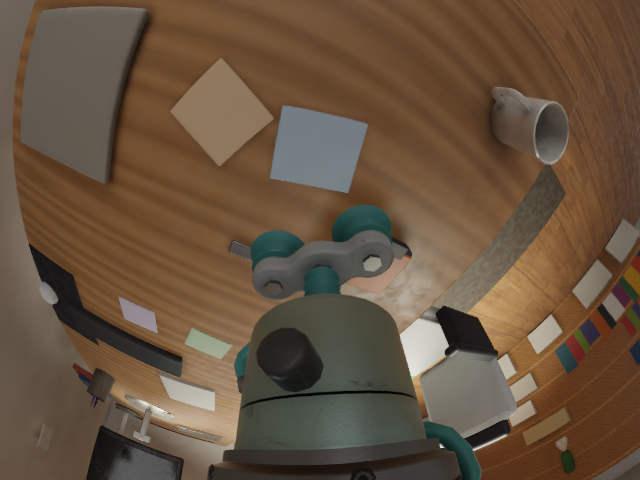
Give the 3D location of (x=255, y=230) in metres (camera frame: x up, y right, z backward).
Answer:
(0.015, -0.099, -0.366)

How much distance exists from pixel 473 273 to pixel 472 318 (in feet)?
2.173

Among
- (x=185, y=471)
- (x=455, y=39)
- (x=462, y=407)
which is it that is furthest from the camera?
(x=185, y=471)

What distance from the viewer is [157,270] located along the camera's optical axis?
0.407 m

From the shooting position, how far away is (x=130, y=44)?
17.8 centimetres

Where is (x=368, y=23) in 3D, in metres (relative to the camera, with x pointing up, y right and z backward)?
(0.261, 0.058, -0.210)

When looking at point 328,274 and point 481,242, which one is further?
point 481,242

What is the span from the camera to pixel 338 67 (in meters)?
0.244

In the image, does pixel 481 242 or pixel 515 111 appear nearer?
pixel 515 111

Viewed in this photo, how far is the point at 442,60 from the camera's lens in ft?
0.760

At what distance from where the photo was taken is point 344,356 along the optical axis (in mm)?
51

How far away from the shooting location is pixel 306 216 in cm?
35.7

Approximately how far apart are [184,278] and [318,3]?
0.493m

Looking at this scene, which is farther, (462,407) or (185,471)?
(185,471)

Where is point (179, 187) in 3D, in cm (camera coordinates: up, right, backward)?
(7.9, -21.0, -32.0)

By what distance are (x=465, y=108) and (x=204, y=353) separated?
782 millimetres

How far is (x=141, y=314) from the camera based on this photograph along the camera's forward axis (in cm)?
48.2

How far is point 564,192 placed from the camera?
1102mm

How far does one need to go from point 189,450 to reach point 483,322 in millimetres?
3625

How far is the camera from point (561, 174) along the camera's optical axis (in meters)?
1.040

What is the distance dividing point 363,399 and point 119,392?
1.846 meters

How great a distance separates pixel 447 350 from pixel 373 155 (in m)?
0.742

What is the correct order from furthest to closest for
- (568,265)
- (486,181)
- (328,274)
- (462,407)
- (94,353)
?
(568,265), (462,407), (94,353), (486,181), (328,274)
